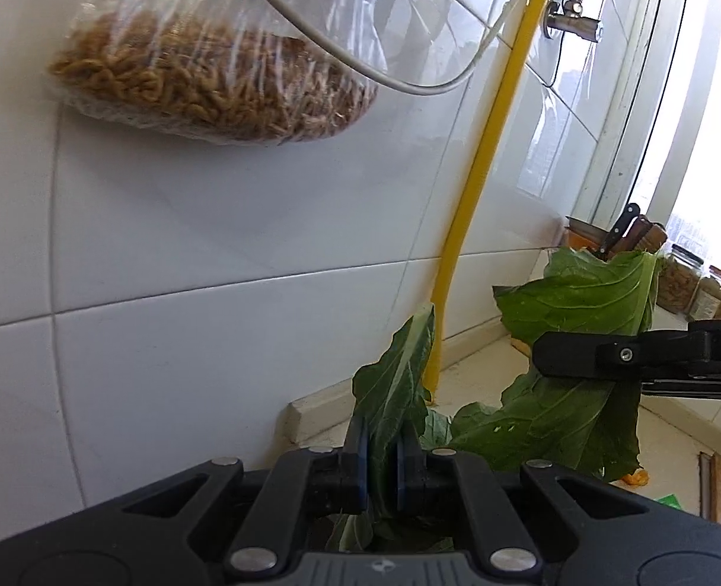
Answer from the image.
For this image, determine the depth of pixel (570, 407). (in cm) No need to be exact. Tell me briefly.
Maybe 17 centimetres.
For this image, determine the depth of pixel (184, 391). (in cm) No need to be exact. Tell me briefly.
Maybe 29 centimetres.
For this image, determine the depth of pixel (563, 8). (in cm) No need to be exact. Tell me briefly.
Maybe 41 centimetres.
For this image, determine the depth of pixel (618, 523). (in cm) No need to be exact. Tell me briefly.
Maybe 6 centimetres.
For this image, determine the depth of pixel (268, 202). (in cm) No need to be exact. Tell me briefly.
Maybe 27 centimetres.
For this image, determine the depth of pixel (203, 23). (in cm) No need to be exact. Tell me briefly.
Maybe 16 centimetres.
Please report the distance between the lens and pixel (264, 417). (in cm) No need to be exact. Answer in a sentence.
The camera is 37 centimetres from pixel (264, 417).
